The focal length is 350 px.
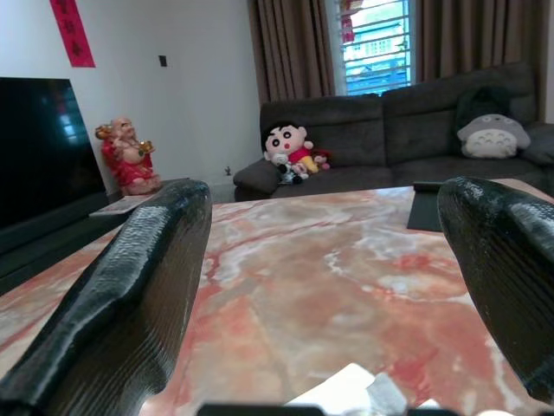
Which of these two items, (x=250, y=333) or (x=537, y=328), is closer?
(x=537, y=328)

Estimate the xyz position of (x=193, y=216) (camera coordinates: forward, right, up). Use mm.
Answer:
(82, -19, -3)

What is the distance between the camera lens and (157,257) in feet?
0.205

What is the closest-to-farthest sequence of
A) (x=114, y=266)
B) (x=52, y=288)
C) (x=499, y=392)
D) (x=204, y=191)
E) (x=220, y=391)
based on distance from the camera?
(x=114, y=266) → (x=204, y=191) → (x=499, y=392) → (x=220, y=391) → (x=52, y=288)

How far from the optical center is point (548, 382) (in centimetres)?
6.5

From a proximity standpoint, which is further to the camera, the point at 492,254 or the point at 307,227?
the point at 307,227

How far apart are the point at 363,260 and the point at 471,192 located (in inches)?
16.17

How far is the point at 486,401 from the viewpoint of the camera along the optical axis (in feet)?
0.822

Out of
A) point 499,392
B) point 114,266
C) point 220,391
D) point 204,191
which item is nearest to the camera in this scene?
point 114,266

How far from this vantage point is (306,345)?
0.339 metres

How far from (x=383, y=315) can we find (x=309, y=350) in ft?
0.288

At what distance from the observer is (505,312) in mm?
74

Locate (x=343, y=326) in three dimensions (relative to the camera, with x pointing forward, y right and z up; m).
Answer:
(0.357, 0.071, -0.124)

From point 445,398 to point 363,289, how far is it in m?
0.162

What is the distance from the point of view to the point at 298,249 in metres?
0.553

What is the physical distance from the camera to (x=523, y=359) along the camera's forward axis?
0.071m

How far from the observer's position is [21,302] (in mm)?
541

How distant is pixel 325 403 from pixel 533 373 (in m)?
0.198

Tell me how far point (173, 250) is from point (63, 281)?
2.069 feet

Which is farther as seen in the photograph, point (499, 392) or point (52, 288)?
point (52, 288)

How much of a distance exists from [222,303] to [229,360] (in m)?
0.105

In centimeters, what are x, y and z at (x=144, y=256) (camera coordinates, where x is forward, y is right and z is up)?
(6.2, -2.3, -0.9)

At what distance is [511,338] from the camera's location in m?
0.074
